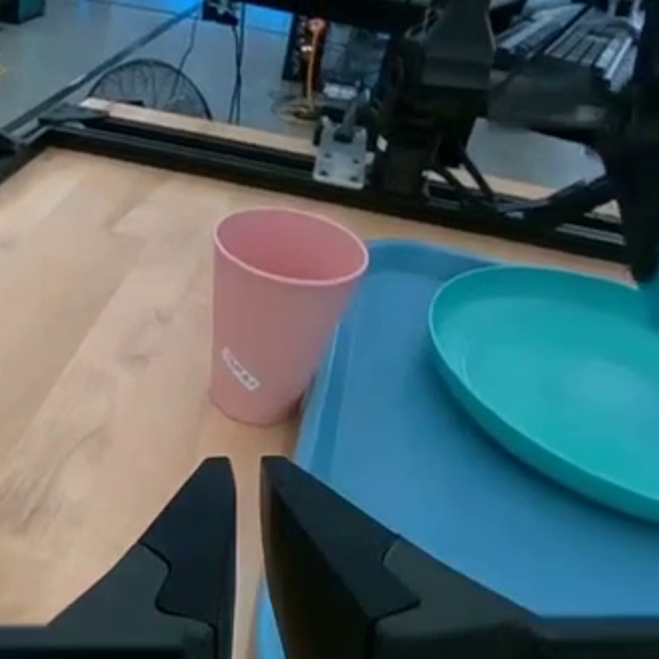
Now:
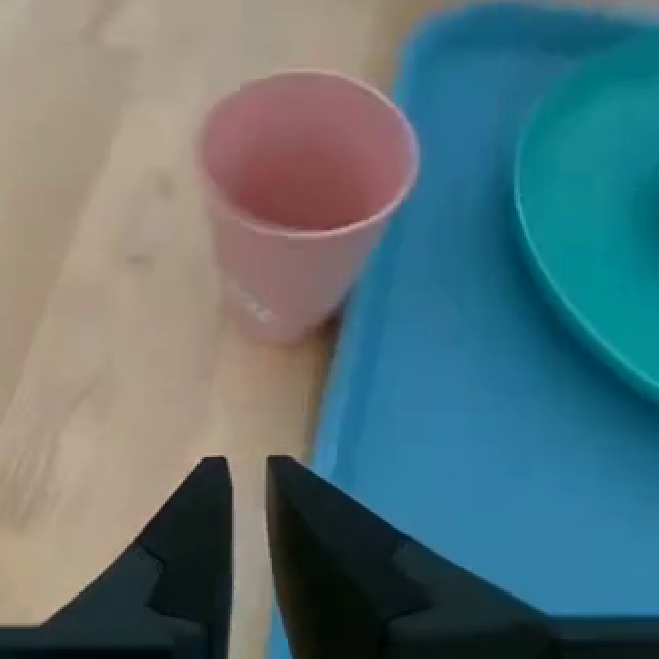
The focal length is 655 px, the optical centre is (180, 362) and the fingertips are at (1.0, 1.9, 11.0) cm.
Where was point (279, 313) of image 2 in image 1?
[261, 381]
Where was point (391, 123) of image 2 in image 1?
[349, 241]
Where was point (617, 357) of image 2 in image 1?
[524, 435]
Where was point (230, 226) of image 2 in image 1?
[236, 272]
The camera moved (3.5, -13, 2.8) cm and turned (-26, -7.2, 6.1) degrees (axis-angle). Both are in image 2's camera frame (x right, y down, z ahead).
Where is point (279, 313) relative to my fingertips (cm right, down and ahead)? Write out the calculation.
Same point in image 1: (261, 381)
Lens distortion: small
With the camera's turn undone = (261, 381) rotated by (26, 7.2, -6.1) degrees = (345, 47)
Shift in y = 47 - 313 = -266 px
Pixels from centre = 47 - 362 = -315 px
Depth = (focal length * move down - pixels from centre * move ahead) / shift = (655 * (-13) - (-315) * 2.8) / (-266) = (-8515 - (-882)) / (-266) = -7633 / (-266) = 28.7 cm
Right of the camera = (x - centre x) * depth / focal length = (279 - 180) * 28.7 / 655 = 4.3 cm
Down from the camera = (y - centre y) * depth / focal length = (313 - 362) * 28.7 / 655 = -2.1 cm
From the fingertips = (right, down, depth) - fingertips = (4.3, -2.1, 28.7) - (1.0, 1.9, 11.0) = (3.3, -4.0, 17.7) cm
Would the fingertips close on that exact spot? no
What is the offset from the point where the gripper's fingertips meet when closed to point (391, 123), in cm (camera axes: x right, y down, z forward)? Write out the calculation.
Same point in image 1: (349, 241)
Lens distortion: small
With the camera's turn undone = (349, 241) rotated by (26, 7.2, -6.1) degrees = (457, -168)
Shift in y = -168 - 123 = -291 px
Pixels from centre = -168 - 362 = -530 px
Depth = (focal length * move down - pixels from centre * move ahead) / shift = (655 * (-13) - (-530) * 2.8) / (-291) = (-8515 - (-1484)) / (-291) = -7031 / (-291) = 24.2 cm
Right of the camera = (x - centre x) * depth / focal length = (391 - 180) * 24.2 / 655 = 7.8 cm
Down from the camera = (y - centre y) * depth / focal length = (123 - 362) * 24.2 / 655 = -8.8 cm
From the fingertips = (right, down, depth) - fingertips = (7.8, -8.8, 24.2) - (1.0, 1.9, 11.0) = (6.8, -10.7, 13.2) cm
Would the fingertips close on that exact spot? no
